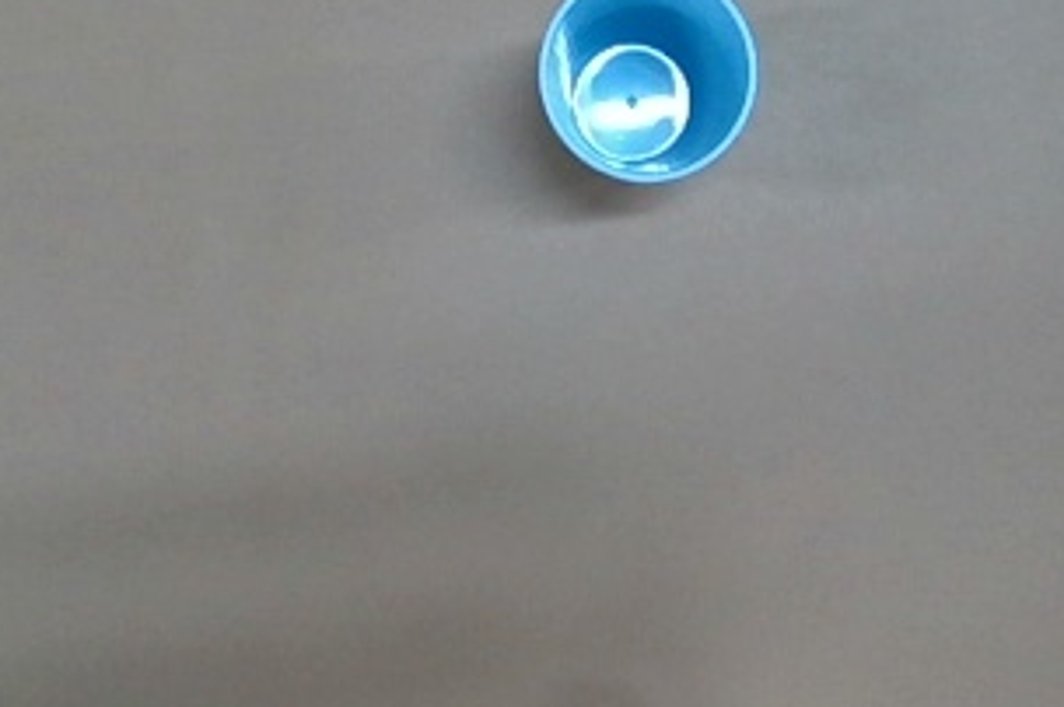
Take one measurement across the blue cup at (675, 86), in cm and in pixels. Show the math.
Physical size ≈ 8.7 cm
Edges: (550, 24), (744, 121)
Apparent size = √((744 - 550)² + (121 - 24)²) = 217 px
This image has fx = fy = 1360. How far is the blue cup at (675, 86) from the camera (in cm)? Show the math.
Depth = focal length × physical size / apparent size = 1360 × 8.7 / 217 = 54.5 cm
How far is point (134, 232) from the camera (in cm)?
63.0
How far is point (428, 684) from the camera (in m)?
0.654
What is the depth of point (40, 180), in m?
0.627
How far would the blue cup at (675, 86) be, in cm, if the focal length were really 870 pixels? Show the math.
Depth = focal length × physical size / apparent size = 870 × 8.7 / 217 = 34.9 cm
